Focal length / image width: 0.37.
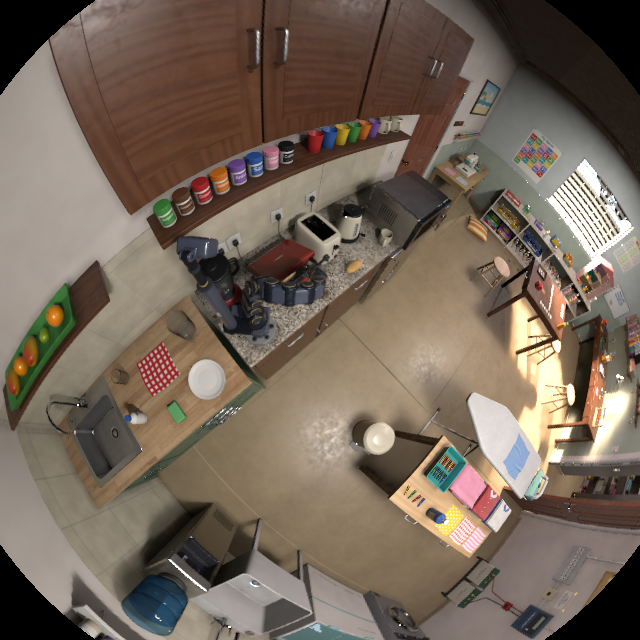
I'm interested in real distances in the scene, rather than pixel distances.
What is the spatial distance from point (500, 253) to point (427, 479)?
3.597 m

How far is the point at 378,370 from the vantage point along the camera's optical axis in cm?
209.4

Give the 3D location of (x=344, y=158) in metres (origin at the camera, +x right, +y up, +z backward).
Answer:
(0.151, 0.993, -1.208)

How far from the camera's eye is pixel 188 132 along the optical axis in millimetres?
317

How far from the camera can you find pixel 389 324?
89.24 inches

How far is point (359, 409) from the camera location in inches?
76.87

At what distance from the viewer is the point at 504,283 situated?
8.586 feet

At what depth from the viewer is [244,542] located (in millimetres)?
1376

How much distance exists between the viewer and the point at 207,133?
350 mm

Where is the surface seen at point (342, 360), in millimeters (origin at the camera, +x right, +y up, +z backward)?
(202, -364, -2091)

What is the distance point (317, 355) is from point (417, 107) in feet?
6.380

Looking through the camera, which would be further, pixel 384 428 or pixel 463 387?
pixel 463 387

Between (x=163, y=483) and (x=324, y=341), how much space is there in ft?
6.898

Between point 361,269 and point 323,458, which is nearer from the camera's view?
point 361,269

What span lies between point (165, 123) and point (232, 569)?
2.021 m

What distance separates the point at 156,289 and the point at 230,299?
0.396 meters

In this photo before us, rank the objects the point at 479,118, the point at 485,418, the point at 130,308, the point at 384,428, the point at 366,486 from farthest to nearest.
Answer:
the point at 479,118, the point at 366,486, the point at 384,428, the point at 485,418, the point at 130,308

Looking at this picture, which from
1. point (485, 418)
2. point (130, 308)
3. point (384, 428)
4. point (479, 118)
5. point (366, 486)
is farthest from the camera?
point (479, 118)

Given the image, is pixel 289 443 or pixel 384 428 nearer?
pixel 384 428

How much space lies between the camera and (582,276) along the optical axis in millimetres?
2136

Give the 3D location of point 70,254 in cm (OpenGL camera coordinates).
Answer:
(-86.3, 22.7, -46.0)

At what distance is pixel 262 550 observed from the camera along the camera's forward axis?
1365mm

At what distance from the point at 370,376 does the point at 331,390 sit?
15.00 inches
